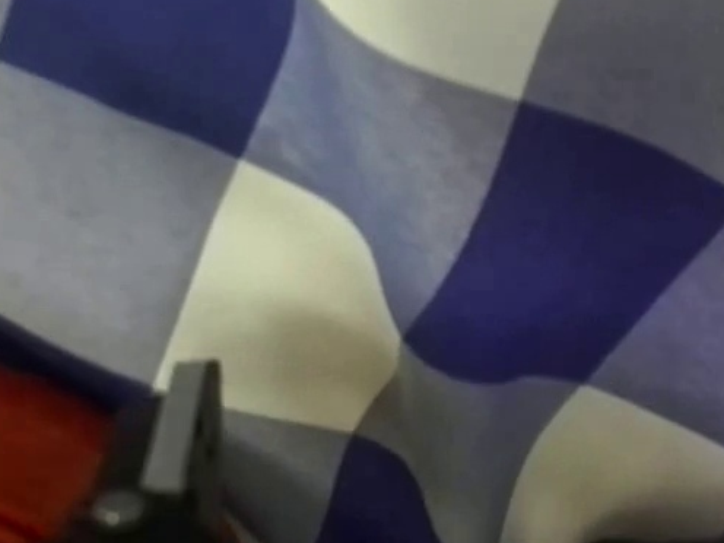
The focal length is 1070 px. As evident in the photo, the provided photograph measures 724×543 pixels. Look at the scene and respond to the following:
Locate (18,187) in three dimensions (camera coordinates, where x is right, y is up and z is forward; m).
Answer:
(-0.057, 0.014, 0.176)

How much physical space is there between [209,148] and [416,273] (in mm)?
38

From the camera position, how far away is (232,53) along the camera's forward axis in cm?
15.5

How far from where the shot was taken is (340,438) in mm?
199

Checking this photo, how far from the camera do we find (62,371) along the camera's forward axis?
0.202m

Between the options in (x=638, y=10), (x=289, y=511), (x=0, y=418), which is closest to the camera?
(x=638, y=10)

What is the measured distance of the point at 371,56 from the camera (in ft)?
0.485

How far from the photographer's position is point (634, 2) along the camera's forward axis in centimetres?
13.9

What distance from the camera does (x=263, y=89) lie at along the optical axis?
0.158 m

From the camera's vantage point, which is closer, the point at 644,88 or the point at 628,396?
the point at 644,88

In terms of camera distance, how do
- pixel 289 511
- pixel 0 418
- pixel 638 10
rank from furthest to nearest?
pixel 289 511 → pixel 0 418 → pixel 638 10

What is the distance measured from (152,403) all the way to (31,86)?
0.055 meters

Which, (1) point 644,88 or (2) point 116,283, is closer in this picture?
(1) point 644,88

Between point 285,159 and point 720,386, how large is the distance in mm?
78

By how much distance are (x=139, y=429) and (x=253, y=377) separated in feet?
0.194

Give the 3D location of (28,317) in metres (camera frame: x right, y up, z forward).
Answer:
(-0.062, -0.008, 0.195)

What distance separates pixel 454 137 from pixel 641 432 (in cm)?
6.5

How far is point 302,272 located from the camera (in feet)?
0.582

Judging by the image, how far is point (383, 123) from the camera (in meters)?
0.154

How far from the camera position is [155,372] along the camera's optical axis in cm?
19.8

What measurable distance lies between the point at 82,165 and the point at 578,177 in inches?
3.08

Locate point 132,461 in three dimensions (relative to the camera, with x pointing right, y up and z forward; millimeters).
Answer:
(-28, -23, 128)

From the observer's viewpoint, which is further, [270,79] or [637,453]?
[637,453]
